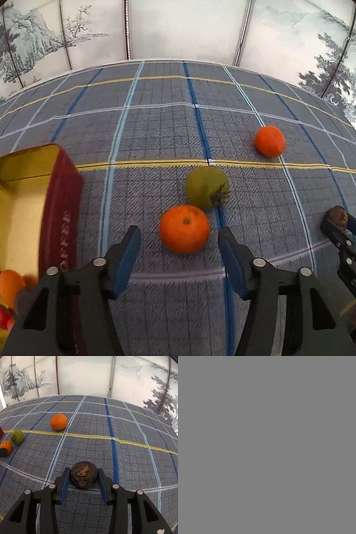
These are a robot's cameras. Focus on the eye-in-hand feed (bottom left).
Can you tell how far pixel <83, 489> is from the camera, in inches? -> 4 in
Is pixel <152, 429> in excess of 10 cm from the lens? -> yes
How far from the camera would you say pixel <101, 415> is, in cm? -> 25 cm
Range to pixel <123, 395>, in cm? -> 61 cm
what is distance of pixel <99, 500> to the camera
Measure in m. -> 0.10 m
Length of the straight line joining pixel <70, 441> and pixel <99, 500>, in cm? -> 12 cm
